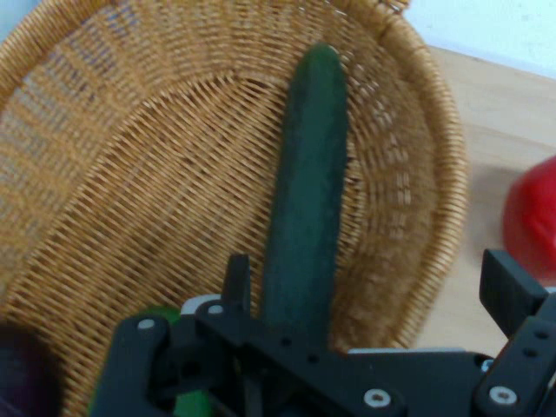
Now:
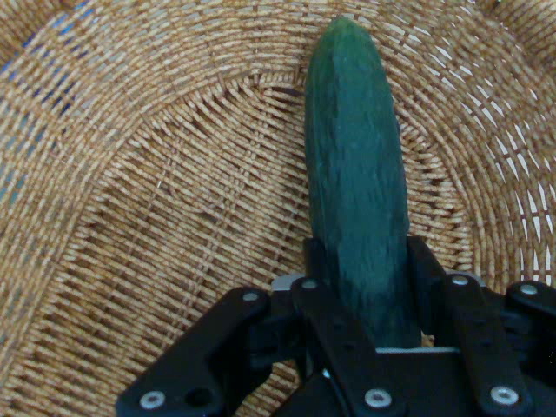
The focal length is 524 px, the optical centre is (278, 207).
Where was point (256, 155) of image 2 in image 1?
[229, 124]
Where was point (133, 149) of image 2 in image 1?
[144, 108]
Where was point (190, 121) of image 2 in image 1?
[187, 94]
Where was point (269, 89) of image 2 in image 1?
[245, 80]
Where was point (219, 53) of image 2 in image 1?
[214, 50]
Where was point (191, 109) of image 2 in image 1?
[189, 87]
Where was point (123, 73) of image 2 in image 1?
[146, 54]
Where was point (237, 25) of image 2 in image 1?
[228, 33]
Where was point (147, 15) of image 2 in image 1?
[166, 16]
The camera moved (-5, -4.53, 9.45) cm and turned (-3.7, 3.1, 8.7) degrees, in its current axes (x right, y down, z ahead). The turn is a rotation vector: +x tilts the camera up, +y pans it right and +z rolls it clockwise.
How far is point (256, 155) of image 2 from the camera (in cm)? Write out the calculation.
In image 1: (229, 124)
Lens distortion: small
With the camera's turn undone = (229, 124) rotated by (3.7, -3.1, -8.7) degrees = (185, 99)
Shift in x = 185 − 256 = -71 px
Pixels from centre = 185 − 278 = -93 px
Depth = (focal length × move right − pixels from centre × move ahead) ÷ shift = (524 × (-5) − (-93) × 9.45) ÷ (-71) = (-2620 − (-878.85)) ÷ (-71) = -1741.15 ÷ (-71) = 24.5 cm
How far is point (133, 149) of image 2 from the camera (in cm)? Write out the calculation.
In image 1: (144, 108)
Lens distortion: small
With the camera's turn undone = (144, 108) rotated by (3.7, -3.1, -8.7) degrees = (95, 95)
Shift in y = 95 − 149 = -54 px
Pixels from centre = 95 − 207 = -112 px
Depth = (focal length × move down − pixels from centre × move ahead) ÷ shift = (524 × (-4.53) − (-112) × 9.45) ÷ (-54) = (-2373.72 − (-1058.4)) ÷ (-54) = -1315.32 ÷ (-54) = 24.4 cm
